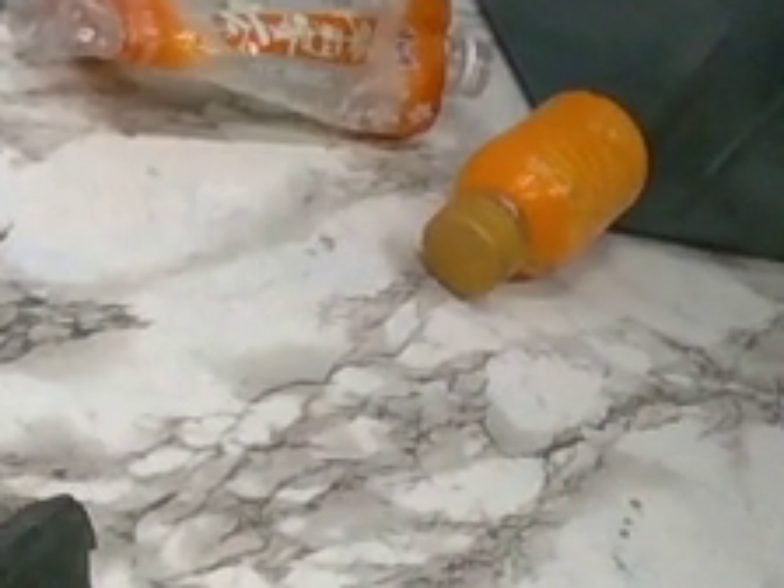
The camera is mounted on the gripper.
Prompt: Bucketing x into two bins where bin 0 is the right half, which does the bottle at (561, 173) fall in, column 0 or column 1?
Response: column 0

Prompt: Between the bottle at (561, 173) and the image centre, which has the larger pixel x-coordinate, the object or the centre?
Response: the object

